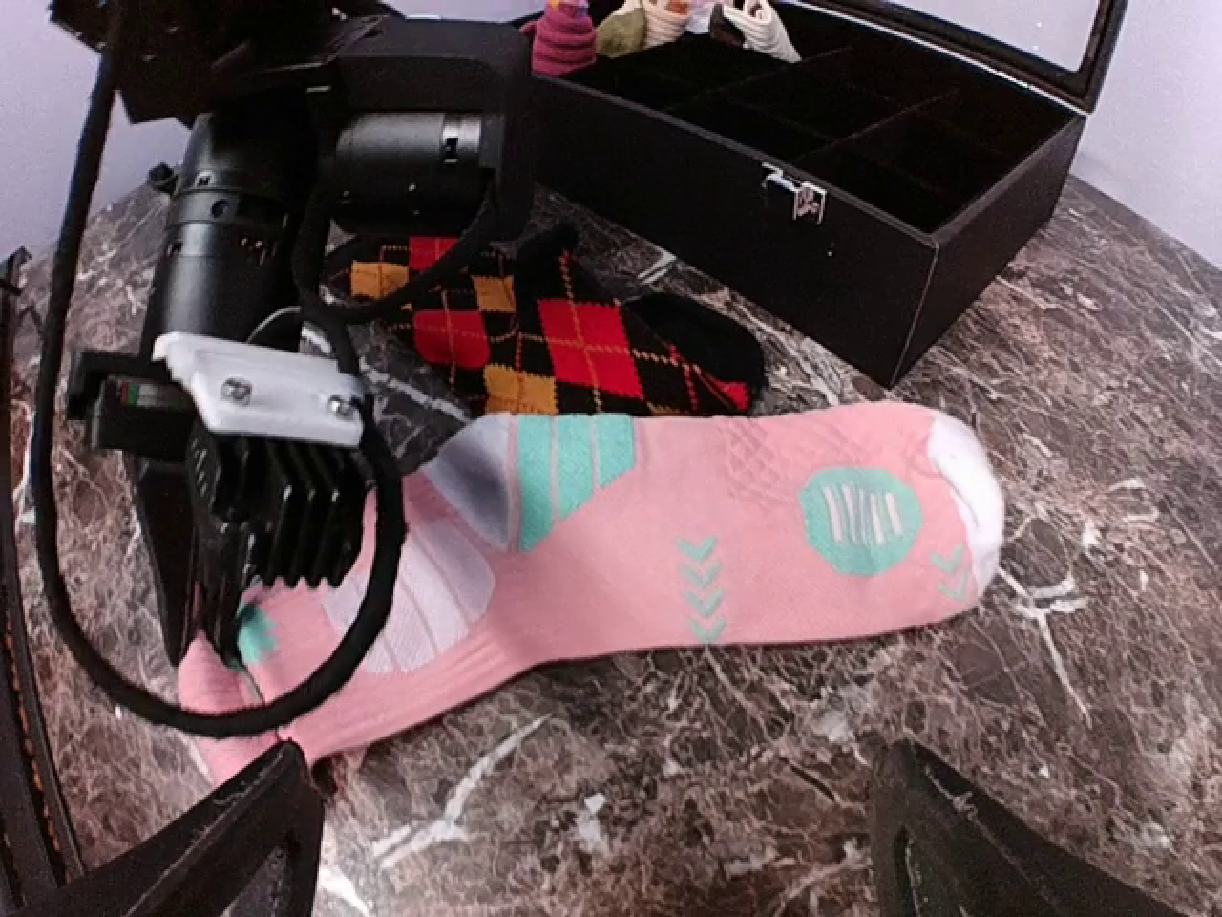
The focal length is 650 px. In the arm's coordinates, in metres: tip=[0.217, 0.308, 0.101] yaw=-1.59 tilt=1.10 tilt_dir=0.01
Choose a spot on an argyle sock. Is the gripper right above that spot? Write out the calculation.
Argyle sock: at (527, 335)
Going straight down, the gripper lands at: (615, 837)
Offset right in the image ≈ -0.031 m
Offset up in the image ≈ 0.184 m
Image right, in the arm's axes = (cos(yaw), sin(yaw)) = (cos(-1.59), sin(-1.59)) = (-0.019, -1.000)
Image up, in the arm's axes = (-sin(yaw), cos(yaw)) = (1.000, -0.019)
Move = offset right * image right + offset up * image up = -0.031 * (-0.019, -1.000) + 0.184 * (1.000, -0.019) = (0.185, 0.028) m
Goal = tip + move = (0.217, 0.308) + (0.185, 0.028) = (0.402, 0.336) m
Length of the move = sqrt(0.185^2 + 0.028^2) = 0.187 m
Lined up (within 0.02 m)? 0.187 >= 0.02, so no
